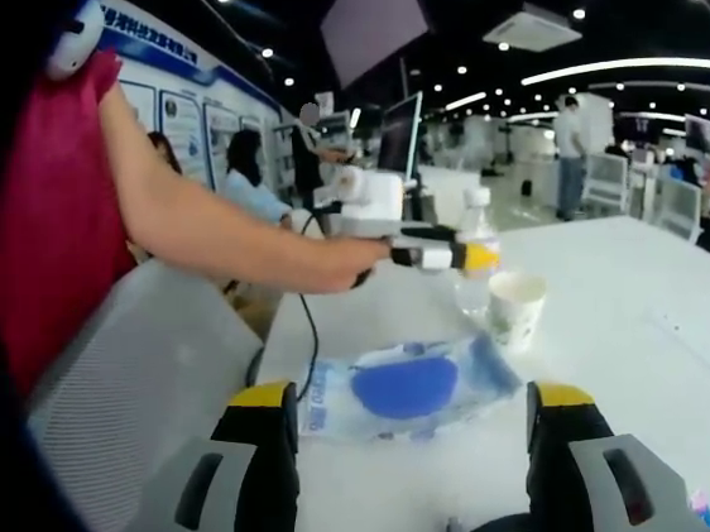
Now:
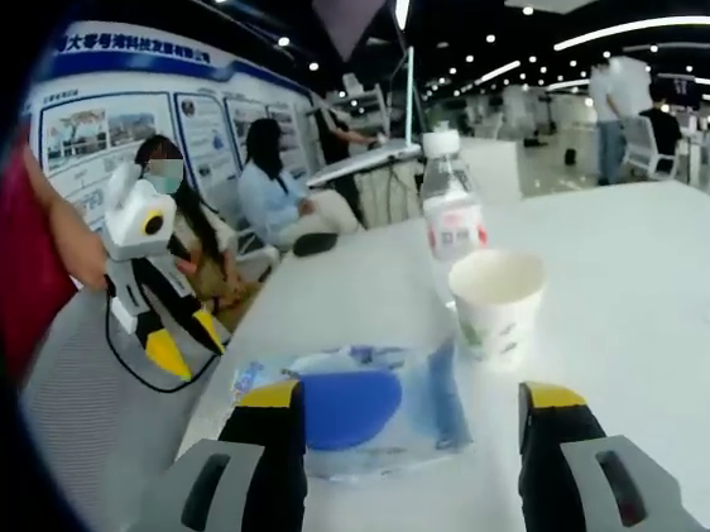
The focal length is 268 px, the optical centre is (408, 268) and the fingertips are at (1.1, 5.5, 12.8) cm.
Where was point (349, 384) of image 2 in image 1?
[411, 370]
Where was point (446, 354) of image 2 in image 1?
[485, 340]
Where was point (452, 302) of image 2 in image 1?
[476, 307]
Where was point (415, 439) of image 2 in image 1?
[480, 394]
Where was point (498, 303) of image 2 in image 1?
[523, 302]
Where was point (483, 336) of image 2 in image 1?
[512, 324]
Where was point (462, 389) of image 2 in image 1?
[506, 358]
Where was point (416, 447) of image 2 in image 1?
[483, 399]
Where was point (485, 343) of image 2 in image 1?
[513, 328]
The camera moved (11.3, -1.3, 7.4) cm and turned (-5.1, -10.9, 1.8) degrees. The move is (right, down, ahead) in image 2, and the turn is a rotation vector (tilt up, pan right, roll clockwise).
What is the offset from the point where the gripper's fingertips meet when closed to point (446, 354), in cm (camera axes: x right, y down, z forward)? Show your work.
In image 1: (485, 340)
Lens distortion: small
With the camera's turn undone = (485, 340) rotated by (5.1, 10.9, -1.8) degrees = (544, 316)
Parallax in x = 544 - 446 = 98 px
Pixels from centre = 544 - 408 = 136 px
Depth = (focal length * move right - pixels from centre * move ahead) / parallax = (268 * 11.3 - 136 * 7.4) / 98 = (3028.4 - 1006.4) / 98 = 2022 / 98 = 20.6 cm
Right of the camera ≈ 3.0 cm
Down from the camera ≈ 6.9 cm
Offset = (right, down, depth) - fingertips = (3.0, 6.9, 20.6) - (1.1, 5.5, 12.8) = (1.9, 1.4, 7.8) cm
Between the fingers? no
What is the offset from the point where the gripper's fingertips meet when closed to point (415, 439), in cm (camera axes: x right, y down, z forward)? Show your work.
In image 1: (480, 394)
Lens distortion: too large to triangulate
Estimated depth ≈ 15.1 cm
Right of the camera ≈ 0.4 cm
Down from the camera ≈ 11.2 cm
Offset = (right, down, depth) - fingertips = (0.4, 11.2, 15.1) - (1.1, 5.5, 12.8) = (-0.7, 5.7, 2.3) cm
Between the fingers? no
